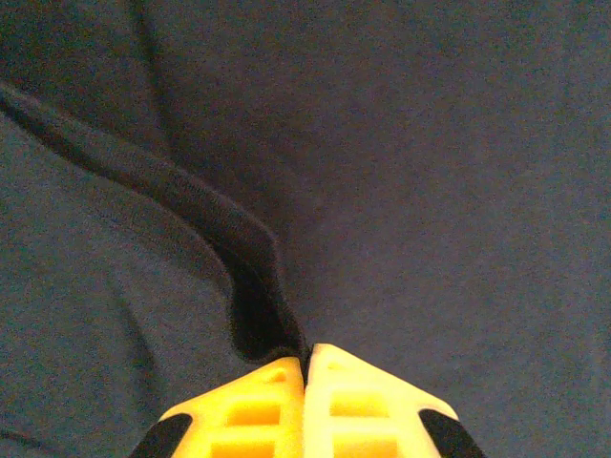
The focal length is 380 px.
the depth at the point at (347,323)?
0.153 m
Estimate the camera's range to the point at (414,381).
0.166 m
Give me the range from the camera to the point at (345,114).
0.131 m
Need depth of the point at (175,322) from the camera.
0.137 m
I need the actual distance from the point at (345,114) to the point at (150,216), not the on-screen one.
0.076 m
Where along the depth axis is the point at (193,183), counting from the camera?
0.128 m
